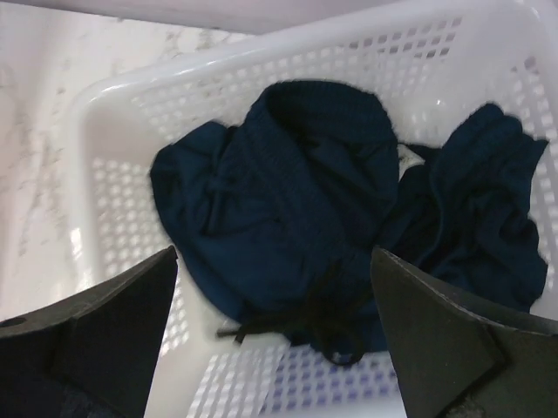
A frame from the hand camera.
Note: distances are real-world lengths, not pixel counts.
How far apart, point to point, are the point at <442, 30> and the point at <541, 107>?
The distance is about 88 millimetres.
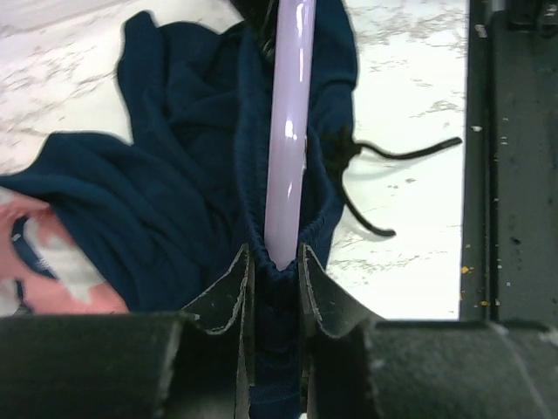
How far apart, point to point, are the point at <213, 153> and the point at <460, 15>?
The distance is about 308 millimetres.
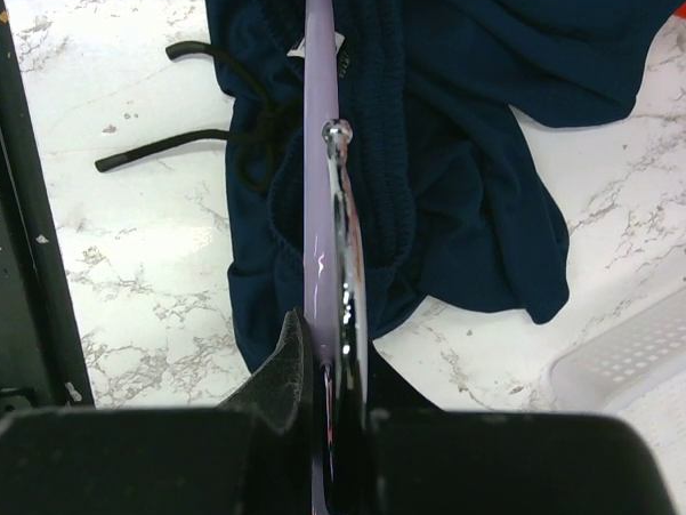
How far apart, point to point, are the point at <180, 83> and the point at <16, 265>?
The distance is about 170 millimetres.
